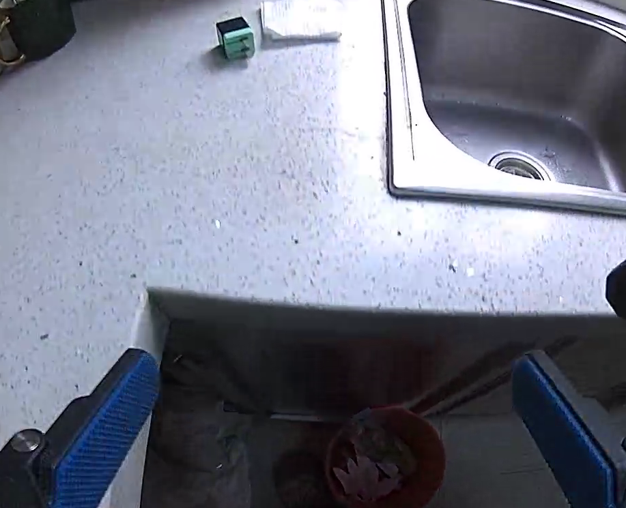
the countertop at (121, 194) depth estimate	29.2 centimetres
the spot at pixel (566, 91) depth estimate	56.3 centimetres
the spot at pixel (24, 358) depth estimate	22.9 centimetres
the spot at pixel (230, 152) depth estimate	30.9 centimetres
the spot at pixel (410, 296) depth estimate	25.1 centimetres
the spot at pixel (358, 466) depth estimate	79.5 centimetres
